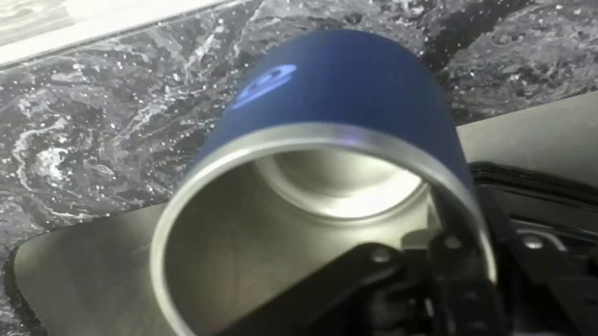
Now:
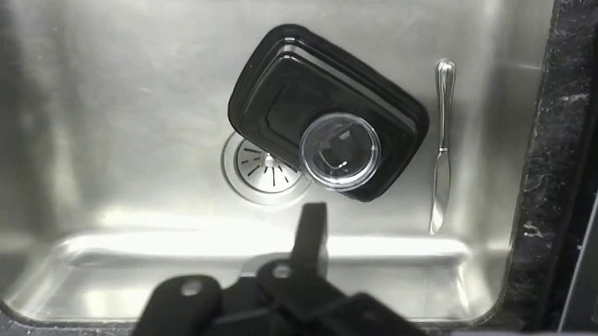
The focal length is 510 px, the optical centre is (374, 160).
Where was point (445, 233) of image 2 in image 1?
out of view
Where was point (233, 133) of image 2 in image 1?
hidden
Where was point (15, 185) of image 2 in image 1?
out of view
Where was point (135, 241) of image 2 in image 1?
out of view
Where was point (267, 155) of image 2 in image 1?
hidden
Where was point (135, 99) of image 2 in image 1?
hidden
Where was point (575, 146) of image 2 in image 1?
out of view
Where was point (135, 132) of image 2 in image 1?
hidden
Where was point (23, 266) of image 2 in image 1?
out of view
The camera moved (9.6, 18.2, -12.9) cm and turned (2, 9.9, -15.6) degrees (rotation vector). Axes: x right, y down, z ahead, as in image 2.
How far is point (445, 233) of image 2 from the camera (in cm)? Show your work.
Same point in image 1: out of view, so can't triangulate
Estimated depth ≈ 68.1 cm
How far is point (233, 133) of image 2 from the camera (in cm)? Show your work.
Same point in image 1: hidden, so can't triangulate
Estimated depth ≈ 62.7 cm
